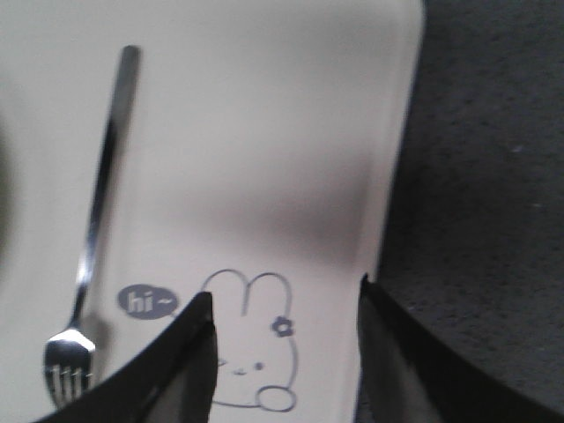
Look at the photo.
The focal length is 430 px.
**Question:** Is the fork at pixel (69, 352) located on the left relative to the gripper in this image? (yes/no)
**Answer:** Yes.

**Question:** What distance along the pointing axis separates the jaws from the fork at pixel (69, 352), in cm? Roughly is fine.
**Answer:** 8

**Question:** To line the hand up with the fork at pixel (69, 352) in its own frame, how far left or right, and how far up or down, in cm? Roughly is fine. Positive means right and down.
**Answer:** -11, 7

